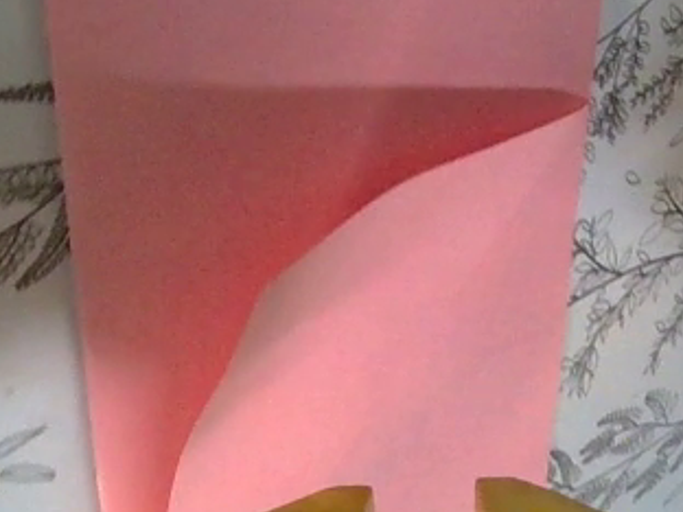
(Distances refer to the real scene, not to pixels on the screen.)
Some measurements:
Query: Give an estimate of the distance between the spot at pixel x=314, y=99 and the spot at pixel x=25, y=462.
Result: It comes to 62 mm.
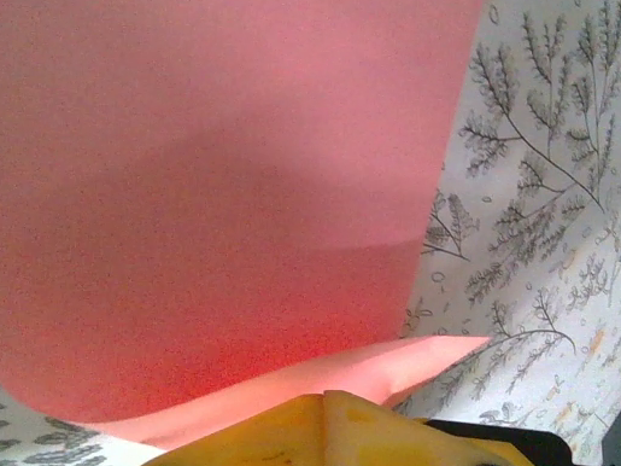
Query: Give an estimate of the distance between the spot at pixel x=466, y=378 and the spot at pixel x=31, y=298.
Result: It comes to 151 mm.
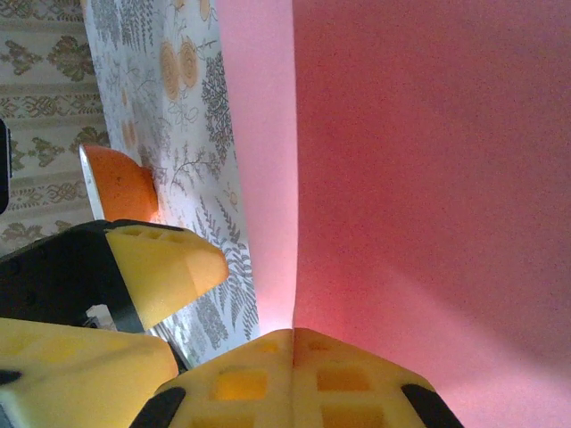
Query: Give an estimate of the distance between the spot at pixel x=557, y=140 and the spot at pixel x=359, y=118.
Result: It comes to 54 mm.
